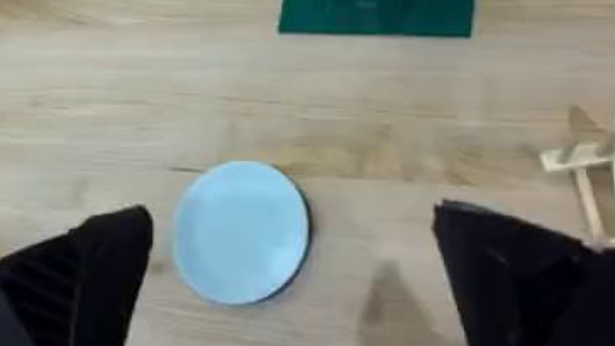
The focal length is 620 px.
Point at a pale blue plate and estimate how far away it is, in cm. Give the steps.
Location: (241, 229)
Opposite edges: (241, 161), (241, 304)
Span in the image = 304 − 161 = 143 px
Physical span ≈ 11.3 cm
Distance from the camera = focal length × physical span / span in the image = 620 × 11.3 / 143 = 49.0 cm
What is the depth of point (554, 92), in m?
0.460
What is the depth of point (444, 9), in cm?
49.8
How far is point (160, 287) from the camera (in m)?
0.504
